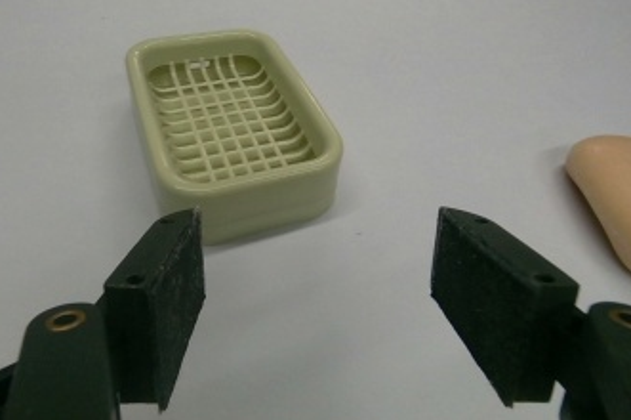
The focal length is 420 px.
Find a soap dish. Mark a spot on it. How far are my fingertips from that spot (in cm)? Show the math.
Where the fingertips would meet: at (311, 241), depth ≈ 11.4 cm
Soap dish: at (235, 128), depth ≈ 21.3 cm
Ahead = object depth − fingertip depth = 21.3 − 11.4 = 9.9 cm
Right of the fingertips ≈ -3.1 cm
Down from the fingertips ≈ -5.1 cm
Total distance = √(ahead² + right² + down²) = √(9.9² + (-3.1)² + (-5.1)²) = 11.6 cm
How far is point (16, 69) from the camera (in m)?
0.255
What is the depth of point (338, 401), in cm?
14.8
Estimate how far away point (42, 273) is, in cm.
17.1
